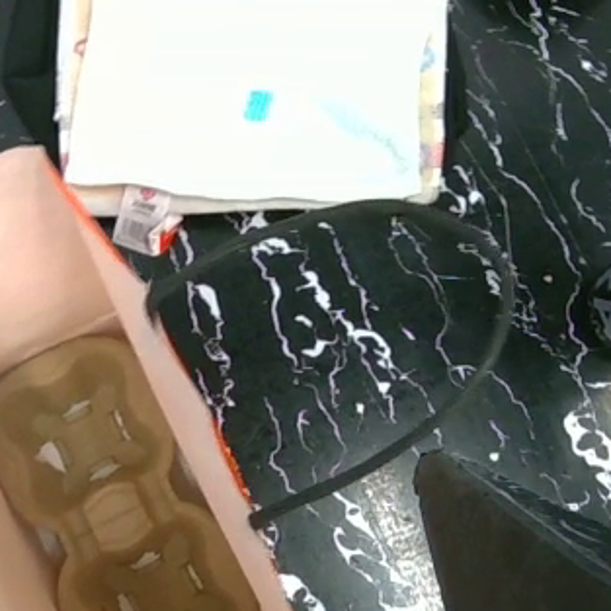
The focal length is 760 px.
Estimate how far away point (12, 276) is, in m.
0.338
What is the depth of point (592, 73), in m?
0.536
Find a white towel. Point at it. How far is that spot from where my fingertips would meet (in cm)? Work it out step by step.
Where the fingertips would meet: pixel (199, 461), depth ≈ 14.9 cm
White towel: pixel (266, 18), depth ≈ 50.2 cm
Ahead = object depth - fingertip depth = 50.2 - 14.9 = 35.3 cm
Right of the fingertips ≈ 3.9 cm
Down from the fingertips ≈ -24.7 cm
Total distance = sqrt(ahead^2 + right^2 + down^2) = sqrt(35.3^2 + 3.9^2 + (-24.7)^2) = 43.3 cm
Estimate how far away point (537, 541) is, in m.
0.098
